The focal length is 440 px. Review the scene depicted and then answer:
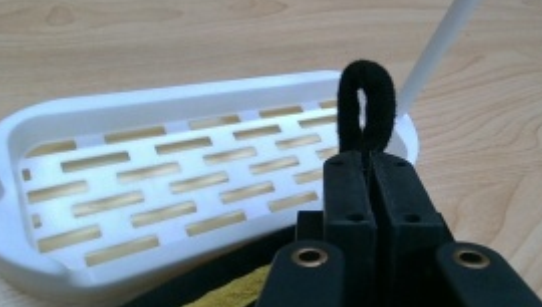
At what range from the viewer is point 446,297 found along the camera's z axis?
0.209 feet

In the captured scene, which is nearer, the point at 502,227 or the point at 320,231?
the point at 320,231

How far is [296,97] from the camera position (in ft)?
0.660

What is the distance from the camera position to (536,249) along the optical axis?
0.661 ft

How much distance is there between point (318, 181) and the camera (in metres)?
0.181

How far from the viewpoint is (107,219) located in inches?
5.95

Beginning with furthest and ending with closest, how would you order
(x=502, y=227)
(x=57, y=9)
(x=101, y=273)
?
(x=57, y=9), (x=502, y=227), (x=101, y=273)

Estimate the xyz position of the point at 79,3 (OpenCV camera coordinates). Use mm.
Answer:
(-95, -75, 231)

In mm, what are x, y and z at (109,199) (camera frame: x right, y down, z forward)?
(-54, 16, 155)

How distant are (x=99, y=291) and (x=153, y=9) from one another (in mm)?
159

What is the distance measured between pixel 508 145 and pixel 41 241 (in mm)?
238

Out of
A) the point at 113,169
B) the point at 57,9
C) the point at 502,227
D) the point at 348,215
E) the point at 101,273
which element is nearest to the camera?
the point at 348,215

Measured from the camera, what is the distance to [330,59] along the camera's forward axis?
25.4 cm

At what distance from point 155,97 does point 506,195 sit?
0.181 meters

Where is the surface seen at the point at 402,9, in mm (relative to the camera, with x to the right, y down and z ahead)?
(97, -106, 312)

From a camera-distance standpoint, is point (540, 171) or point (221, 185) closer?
point (221, 185)

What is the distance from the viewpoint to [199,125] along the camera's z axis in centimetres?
18.4

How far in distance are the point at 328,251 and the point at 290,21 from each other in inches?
8.60

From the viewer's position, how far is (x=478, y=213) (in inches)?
8.15

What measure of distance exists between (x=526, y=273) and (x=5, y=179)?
211 millimetres

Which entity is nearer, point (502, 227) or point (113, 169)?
point (113, 169)

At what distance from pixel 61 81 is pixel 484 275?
0.188 meters

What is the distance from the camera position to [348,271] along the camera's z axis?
7.8 cm
